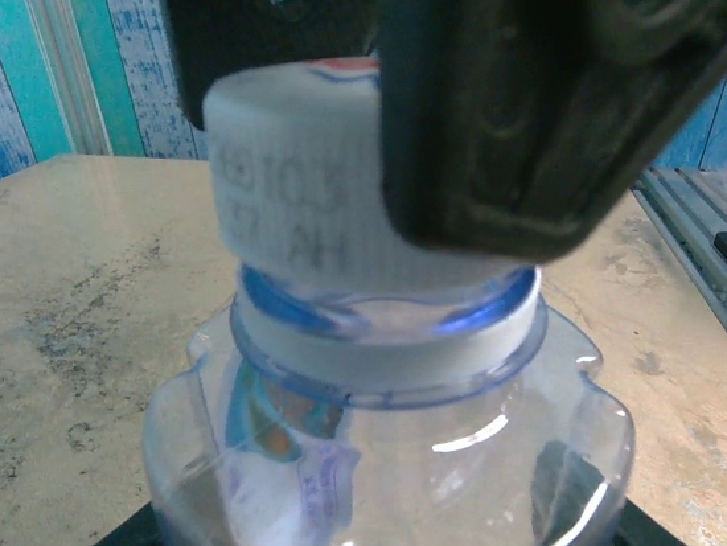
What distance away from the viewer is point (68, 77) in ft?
2.28

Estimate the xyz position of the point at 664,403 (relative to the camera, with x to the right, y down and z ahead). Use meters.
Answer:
(0.161, 0.070, 0.266)

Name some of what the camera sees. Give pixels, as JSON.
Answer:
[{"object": "bottle", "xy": [395, 497]}, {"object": "white cap", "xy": [290, 193]}]

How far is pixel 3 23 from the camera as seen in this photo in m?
0.62

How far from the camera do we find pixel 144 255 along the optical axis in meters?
0.43

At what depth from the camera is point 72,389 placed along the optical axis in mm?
290

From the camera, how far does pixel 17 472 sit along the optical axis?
240mm

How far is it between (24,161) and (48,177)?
7.7 cm

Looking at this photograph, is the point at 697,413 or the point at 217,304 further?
the point at 217,304

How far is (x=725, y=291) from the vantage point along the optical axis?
370 millimetres

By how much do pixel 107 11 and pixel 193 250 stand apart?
0.42 m

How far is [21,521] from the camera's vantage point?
0.22m

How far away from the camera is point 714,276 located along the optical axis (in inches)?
15.34

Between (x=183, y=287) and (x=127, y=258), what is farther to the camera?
(x=127, y=258)

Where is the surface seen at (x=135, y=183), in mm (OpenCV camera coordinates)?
(-256, -101, 591)

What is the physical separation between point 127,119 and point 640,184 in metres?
0.67

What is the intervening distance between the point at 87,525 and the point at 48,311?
195 millimetres

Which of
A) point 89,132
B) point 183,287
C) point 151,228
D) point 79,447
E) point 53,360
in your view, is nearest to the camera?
point 79,447
